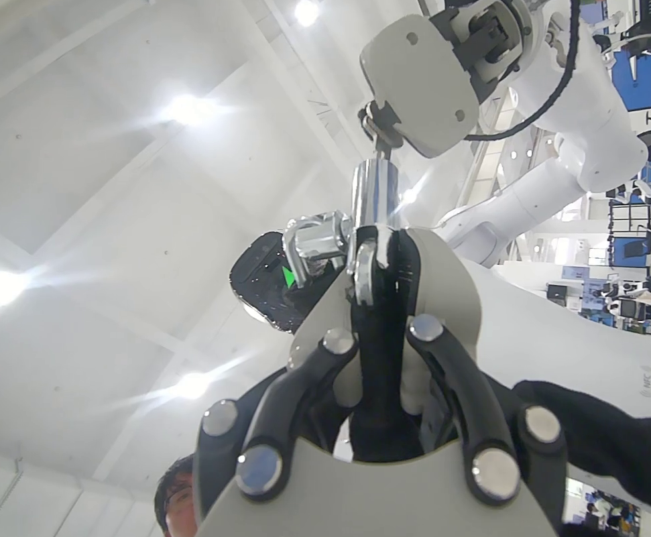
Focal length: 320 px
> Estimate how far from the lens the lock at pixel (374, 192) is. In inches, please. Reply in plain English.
The camera is separated from the lock at pixel (374, 192) by 4.6 in.
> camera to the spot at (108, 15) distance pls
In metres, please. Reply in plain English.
Measured from the camera, the spot at (108, 15) is 2.859 m away.
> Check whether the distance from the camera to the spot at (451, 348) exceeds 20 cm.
no
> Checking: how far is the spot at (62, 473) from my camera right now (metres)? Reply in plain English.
Seen from the camera, the spot at (62, 473) lies at a depth of 3.589 m.
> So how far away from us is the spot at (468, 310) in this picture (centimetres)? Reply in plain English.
In camera coordinates, the spot at (468, 310) has a depth of 9.1 cm.
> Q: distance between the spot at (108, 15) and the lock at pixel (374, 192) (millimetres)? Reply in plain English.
The spot at (108, 15) and the lock at pixel (374, 192) sit about 4089 mm from each other.
